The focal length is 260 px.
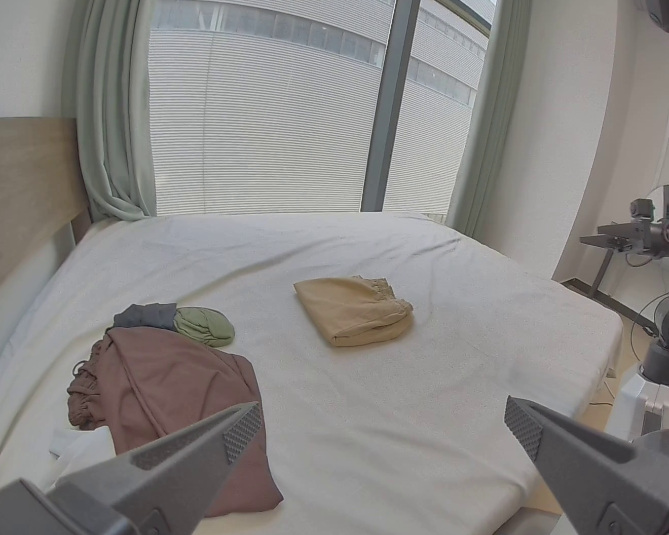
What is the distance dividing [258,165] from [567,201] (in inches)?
84.19

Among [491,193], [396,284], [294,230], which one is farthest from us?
[491,193]

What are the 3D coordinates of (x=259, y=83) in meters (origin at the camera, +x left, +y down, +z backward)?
(0.423, -0.963, -1.215)

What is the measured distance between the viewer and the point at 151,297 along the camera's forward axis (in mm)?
607

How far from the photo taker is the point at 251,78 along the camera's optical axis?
1.184m

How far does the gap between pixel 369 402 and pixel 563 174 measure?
2137mm

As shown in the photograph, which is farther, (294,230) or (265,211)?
(265,211)

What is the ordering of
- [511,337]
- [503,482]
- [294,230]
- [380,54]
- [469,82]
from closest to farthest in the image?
[503,482]
[511,337]
[294,230]
[380,54]
[469,82]

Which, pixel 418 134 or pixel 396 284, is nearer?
pixel 396 284

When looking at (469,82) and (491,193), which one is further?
(491,193)

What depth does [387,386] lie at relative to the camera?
0.455 meters

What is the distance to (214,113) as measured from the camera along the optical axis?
1187mm

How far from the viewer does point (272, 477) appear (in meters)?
0.293

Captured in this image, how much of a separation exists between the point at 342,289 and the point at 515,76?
90.22 inches

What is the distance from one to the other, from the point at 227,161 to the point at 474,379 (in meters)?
1.457

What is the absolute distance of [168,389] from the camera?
1.130 ft

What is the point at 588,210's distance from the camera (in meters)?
1.470

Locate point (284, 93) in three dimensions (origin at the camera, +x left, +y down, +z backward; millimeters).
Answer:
(299, -947, -1292)

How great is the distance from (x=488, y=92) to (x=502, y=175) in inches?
27.11

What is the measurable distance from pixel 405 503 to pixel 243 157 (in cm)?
153.6

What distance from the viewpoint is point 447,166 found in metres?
1.845

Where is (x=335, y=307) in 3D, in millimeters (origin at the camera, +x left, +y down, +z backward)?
(-1, 91, -591)

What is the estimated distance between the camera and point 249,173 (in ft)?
4.620
